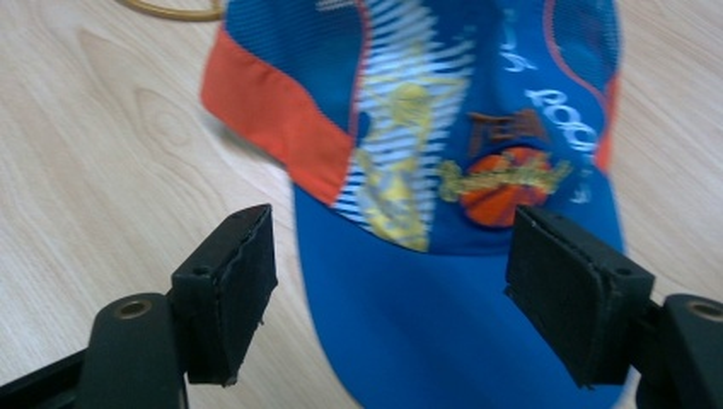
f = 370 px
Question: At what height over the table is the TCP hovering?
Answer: The tips are 64 millimetres up.

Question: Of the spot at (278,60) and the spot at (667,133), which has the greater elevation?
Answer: It's the spot at (278,60).

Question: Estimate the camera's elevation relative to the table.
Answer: The camera is at 171 millimetres.

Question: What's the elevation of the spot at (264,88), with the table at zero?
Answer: Its height is 32 millimetres.

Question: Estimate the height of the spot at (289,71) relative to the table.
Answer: It's 37 millimetres up.

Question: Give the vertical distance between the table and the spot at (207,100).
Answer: Its height is 23 millimetres.

